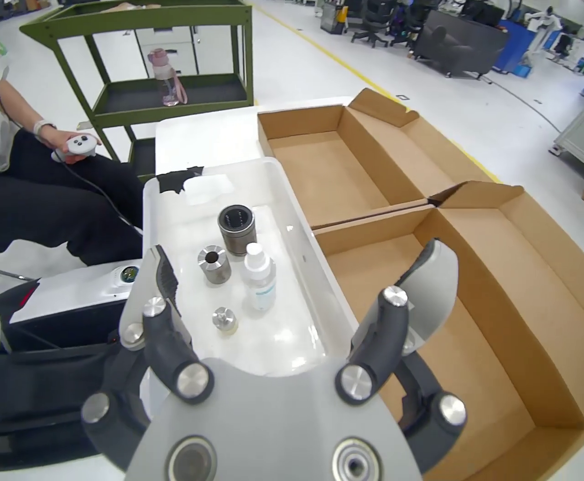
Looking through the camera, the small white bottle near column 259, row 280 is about 8.9 inches away.
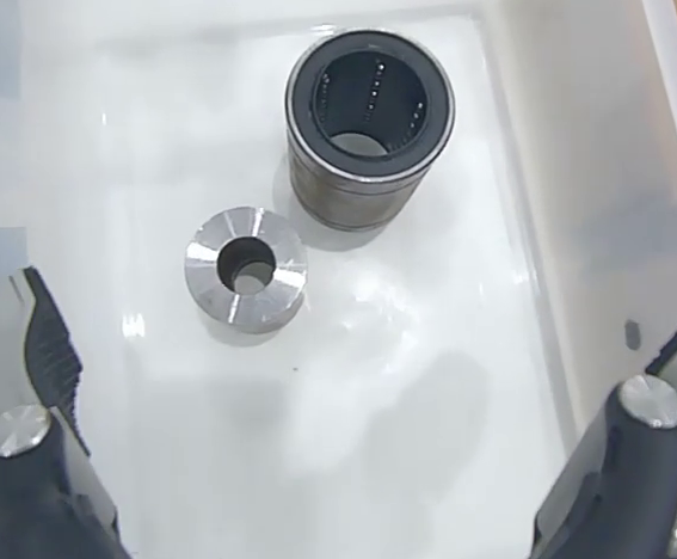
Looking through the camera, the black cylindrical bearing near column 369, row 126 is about 8.9 inches away.
